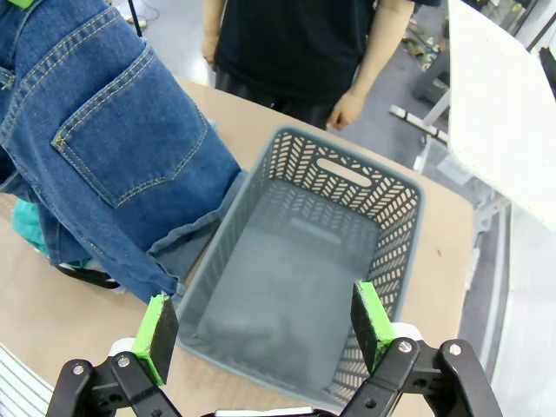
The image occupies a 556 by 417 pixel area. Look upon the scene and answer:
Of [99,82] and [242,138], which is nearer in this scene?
[99,82]

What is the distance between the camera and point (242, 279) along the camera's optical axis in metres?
0.44

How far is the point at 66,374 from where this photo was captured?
7.6 cm

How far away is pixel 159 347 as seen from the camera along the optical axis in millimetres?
105

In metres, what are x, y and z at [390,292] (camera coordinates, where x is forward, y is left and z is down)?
(0.366, -0.139, 0.094)

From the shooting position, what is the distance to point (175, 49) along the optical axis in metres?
1.87

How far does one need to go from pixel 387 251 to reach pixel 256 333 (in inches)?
8.54

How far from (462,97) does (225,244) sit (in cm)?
76.6

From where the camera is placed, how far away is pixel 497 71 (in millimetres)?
864

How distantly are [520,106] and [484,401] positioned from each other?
1.15 m

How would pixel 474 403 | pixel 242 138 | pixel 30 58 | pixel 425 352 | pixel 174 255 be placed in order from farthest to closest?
pixel 242 138 → pixel 174 255 → pixel 30 58 → pixel 425 352 → pixel 474 403

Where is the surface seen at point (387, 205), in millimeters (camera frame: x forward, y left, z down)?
(462, -166, -15)

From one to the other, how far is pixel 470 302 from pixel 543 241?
21.74 inches

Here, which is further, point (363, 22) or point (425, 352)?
point (363, 22)

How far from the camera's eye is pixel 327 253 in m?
0.47

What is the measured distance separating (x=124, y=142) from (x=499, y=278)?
1.97 m

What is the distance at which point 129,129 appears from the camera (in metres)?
0.23

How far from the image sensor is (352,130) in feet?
5.72

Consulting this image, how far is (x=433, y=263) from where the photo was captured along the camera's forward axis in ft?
1.64

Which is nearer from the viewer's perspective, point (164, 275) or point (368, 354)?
point (368, 354)

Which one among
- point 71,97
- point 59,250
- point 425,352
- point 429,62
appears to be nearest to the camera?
point 425,352

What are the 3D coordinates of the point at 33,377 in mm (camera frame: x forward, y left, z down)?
(326, 367, 243)

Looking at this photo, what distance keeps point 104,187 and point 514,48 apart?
167.7cm
